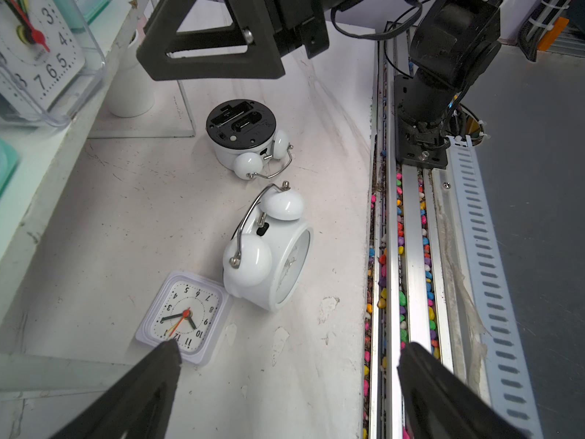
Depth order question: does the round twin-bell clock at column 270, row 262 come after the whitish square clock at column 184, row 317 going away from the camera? No
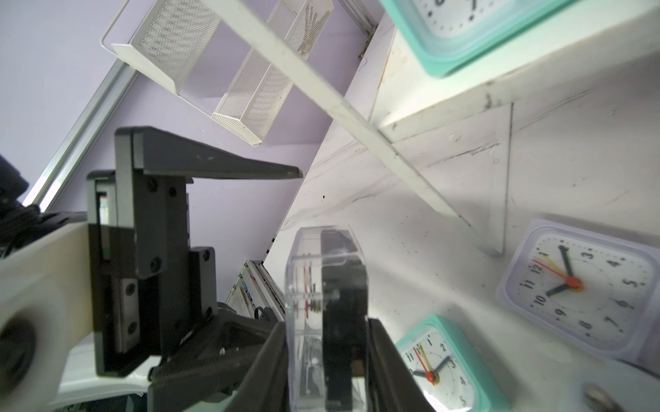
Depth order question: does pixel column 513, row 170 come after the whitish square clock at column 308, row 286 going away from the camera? Yes
